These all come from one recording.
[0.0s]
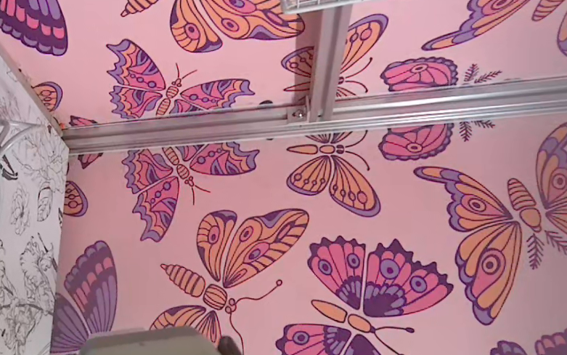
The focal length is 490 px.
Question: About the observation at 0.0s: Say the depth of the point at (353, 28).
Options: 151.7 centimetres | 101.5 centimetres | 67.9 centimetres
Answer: 67.9 centimetres

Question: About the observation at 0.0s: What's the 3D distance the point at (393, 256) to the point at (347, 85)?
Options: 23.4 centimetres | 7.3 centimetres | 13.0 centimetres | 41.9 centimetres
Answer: 23.4 centimetres

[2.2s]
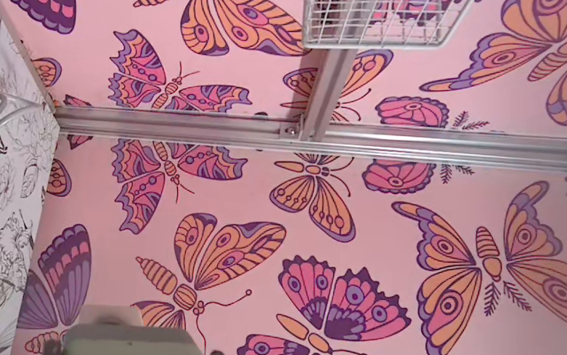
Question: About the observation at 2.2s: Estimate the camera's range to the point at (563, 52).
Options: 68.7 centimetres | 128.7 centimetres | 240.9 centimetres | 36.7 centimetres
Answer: 68.7 centimetres

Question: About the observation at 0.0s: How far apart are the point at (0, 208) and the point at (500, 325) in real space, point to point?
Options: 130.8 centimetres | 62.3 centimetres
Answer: 62.3 centimetres

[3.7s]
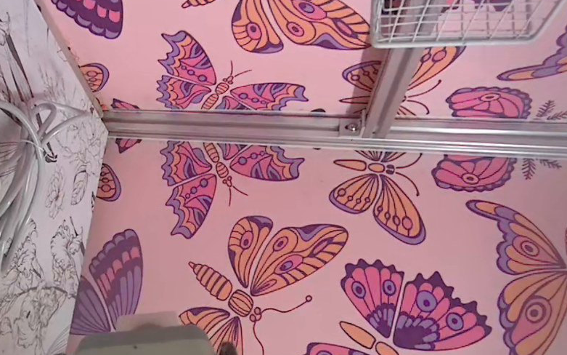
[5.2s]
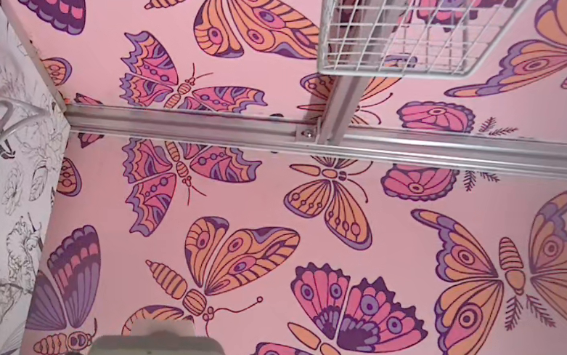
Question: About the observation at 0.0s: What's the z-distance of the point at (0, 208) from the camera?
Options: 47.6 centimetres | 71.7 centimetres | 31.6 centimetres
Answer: 47.6 centimetres

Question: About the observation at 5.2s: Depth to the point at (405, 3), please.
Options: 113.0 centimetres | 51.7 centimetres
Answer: 51.7 centimetres

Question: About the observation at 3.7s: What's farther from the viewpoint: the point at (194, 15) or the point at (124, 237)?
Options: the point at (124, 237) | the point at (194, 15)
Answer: the point at (124, 237)

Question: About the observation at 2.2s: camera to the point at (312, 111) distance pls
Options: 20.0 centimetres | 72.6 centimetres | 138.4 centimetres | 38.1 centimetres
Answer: 72.6 centimetres

